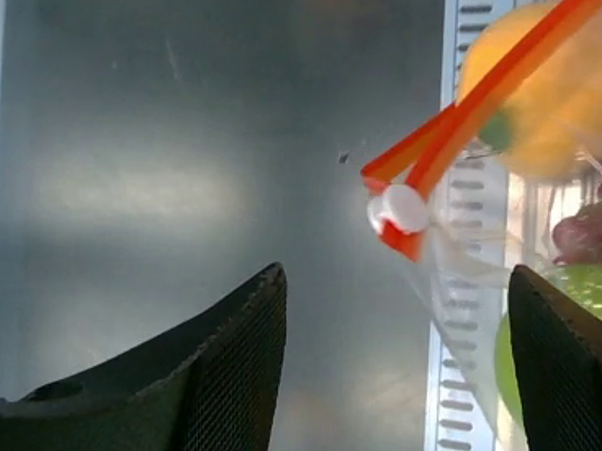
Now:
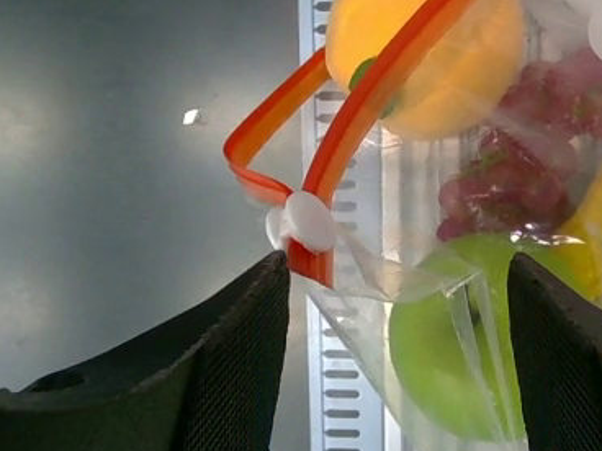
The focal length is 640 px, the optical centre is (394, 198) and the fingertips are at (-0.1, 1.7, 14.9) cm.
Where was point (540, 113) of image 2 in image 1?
out of view
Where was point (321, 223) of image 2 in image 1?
[413, 207]
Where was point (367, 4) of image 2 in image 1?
[487, 52]
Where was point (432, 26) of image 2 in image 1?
[527, 60]
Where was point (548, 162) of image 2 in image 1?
out of view
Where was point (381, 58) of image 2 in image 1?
[482, 85]
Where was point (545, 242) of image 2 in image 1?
out of view
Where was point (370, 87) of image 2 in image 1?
[471, 108]
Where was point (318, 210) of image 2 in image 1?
[412, 197]
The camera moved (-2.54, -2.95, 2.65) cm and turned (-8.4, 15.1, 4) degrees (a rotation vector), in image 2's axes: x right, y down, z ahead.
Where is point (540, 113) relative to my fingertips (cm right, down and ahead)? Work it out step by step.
Match in image 1: out of view, so can't triangulate
Estimated depth ~ 27.4 cm
Right of the camera = (x - centre x) * depth / focal length = (540 - 394) * 27.4 / 640 = 6.3 cm
Down from the camera = (y - centre y) * depth / focal length = (113 - 198) * 27.4 / 640 = -3.6 cm
From the fingertips = (right, down, depth) - fingertips = (6.3, -3.6, 27.4) - (-0.1, 1.7, 14.9) = (6.4, -5.3, 12.5) cm
Would the fingertips close on that exact spot? no
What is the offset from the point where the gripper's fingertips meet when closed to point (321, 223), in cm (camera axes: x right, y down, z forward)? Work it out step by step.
Match in image 1: (413, 207)
Lens distortion: small
With the camera's turn undone = (413, 207) rotated by (8.4, -15.1, -4) degrees = (238, 116)
Disparity in y = 116 - 223 = -107 px
Pixels from centre = 116 - 198 = -82 px
Depth = (focal length * move down - pixels from centre * move ahead) / disparity = (640 * (-2.95) - (-82) * 2.65) / (-107) = (-1888 - (-217.3)) / (-107) = -1670.7 / (-107) = 15.6 cm
Right of the camera = (x - centre x) * depth / focal length = (321 - 394) * 15.6 / 640 = -1.8 cm
Down from the camera = (y - centre y) * depth / focal length = (223 - 198) * 15.6 / 640 = 0.6 cm
From the fingertips = (right, down, depth) - fingertips = (-1.8, 0.6, 15.6) - (-0.1, 1.7, 14.9) = (-1.7, -1.1, 0.7) cm
Would the fingertips close on that exact spot? maybe
